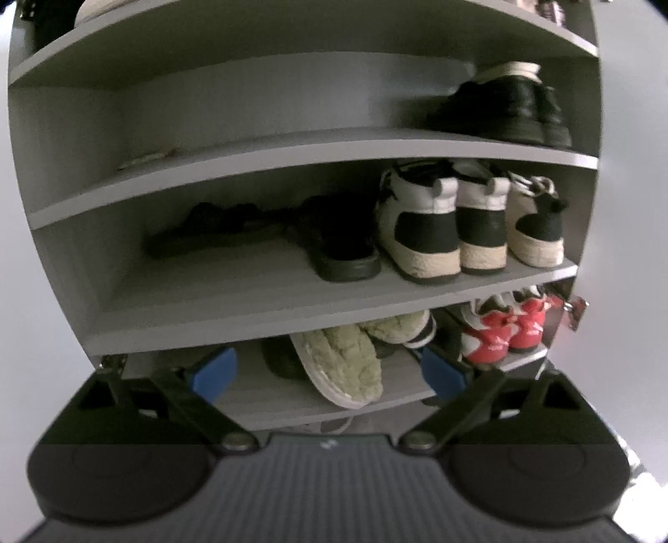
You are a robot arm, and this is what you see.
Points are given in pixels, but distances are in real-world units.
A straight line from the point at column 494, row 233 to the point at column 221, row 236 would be 45 cm long.
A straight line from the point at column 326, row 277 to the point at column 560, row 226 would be 38 cm long.
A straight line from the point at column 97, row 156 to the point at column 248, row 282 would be 35 cm long.
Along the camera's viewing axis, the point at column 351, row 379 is 43 cm out.
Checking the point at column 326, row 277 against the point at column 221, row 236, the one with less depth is the point at column 326, row 277.
